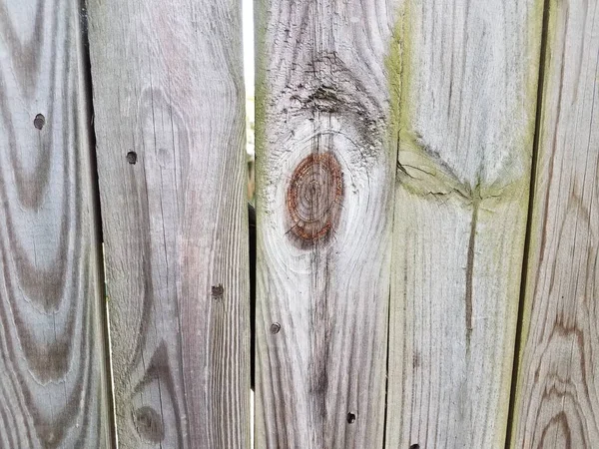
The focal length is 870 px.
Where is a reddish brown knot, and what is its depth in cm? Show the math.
Position in the image: (315, 197)
Edges: (307, 242), (322, 153)
Apparent size = sqrt((322 - 307)^2 + (242 - 153)^2) = 90 px
Real size: about 8.9 cm
Depth = focal length * real size / apparent size = 870 * 8.9 / 90 = 86.0 cm
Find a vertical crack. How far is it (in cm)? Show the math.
Position in the image: (471, 265)
Edges: (467, 351), (477, 186)
Apparent size = sqrt((477 - 467)^2 + (351 - 186)^2) = 165 px
Real size: about 16.9 cm
Depth = focal length * real size / apparent size = 870 * 16.9 / 165 = 89.1 cm
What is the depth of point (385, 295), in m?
0.889
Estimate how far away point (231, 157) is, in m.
0.841
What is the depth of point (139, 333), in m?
0.858
